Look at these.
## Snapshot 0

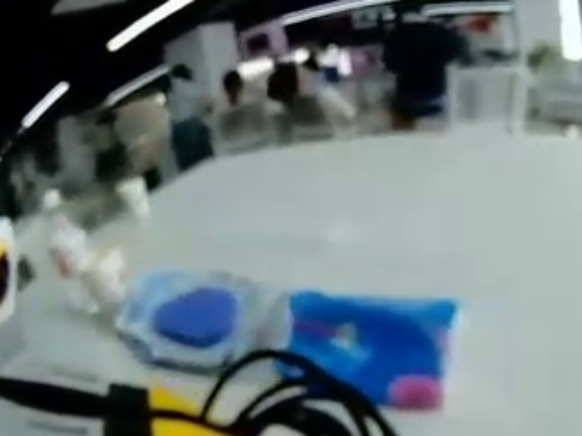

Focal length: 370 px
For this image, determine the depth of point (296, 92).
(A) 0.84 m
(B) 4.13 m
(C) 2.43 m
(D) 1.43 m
(C)
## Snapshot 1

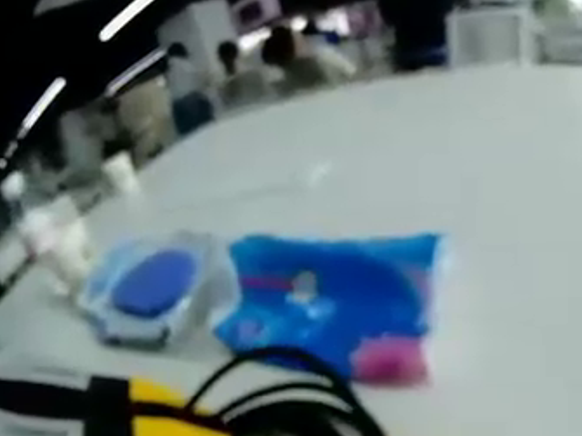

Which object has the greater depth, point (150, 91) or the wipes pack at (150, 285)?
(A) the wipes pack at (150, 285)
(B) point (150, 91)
(B)
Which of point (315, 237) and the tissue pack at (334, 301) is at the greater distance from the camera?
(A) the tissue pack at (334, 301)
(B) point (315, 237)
(B)
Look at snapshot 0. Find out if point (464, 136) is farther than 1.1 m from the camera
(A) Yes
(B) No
(B)
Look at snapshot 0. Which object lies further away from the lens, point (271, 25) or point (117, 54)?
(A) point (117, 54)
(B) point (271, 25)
(A)
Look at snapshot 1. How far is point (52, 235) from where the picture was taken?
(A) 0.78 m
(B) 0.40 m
(B)
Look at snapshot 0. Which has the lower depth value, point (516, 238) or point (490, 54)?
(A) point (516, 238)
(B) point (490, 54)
(A)
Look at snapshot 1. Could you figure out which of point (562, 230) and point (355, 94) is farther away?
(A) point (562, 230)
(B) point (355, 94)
(B)
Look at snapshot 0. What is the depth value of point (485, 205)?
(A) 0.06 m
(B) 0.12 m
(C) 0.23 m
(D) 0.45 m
(D)
